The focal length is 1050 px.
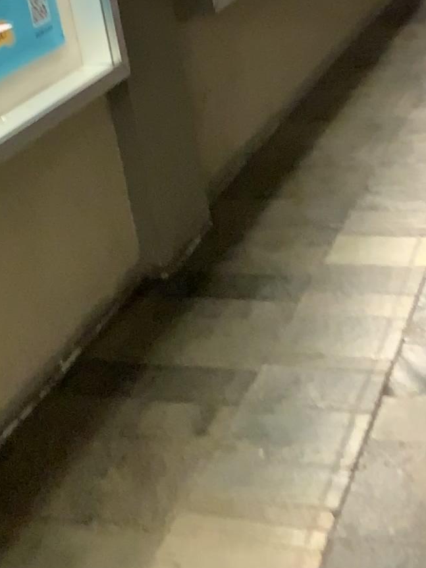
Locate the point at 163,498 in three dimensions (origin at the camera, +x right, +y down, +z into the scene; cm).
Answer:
(-11, 47, 240)

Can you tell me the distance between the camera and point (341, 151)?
4247mm

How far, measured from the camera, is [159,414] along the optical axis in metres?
2.72

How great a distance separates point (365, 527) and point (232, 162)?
215 cm

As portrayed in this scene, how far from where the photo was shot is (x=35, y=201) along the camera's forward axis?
282cm

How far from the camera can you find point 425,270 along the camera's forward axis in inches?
127

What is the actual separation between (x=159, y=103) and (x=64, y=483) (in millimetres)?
1342

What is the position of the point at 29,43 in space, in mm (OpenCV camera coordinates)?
(-487, -640, 2724)

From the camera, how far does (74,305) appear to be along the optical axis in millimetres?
3052

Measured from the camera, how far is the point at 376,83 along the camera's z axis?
4.99 meters

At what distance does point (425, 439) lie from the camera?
8.06 ft

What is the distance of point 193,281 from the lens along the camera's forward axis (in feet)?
11.2

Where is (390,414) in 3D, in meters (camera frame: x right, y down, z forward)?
(0.42, 0.30, 2.56)

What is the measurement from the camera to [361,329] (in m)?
2.95
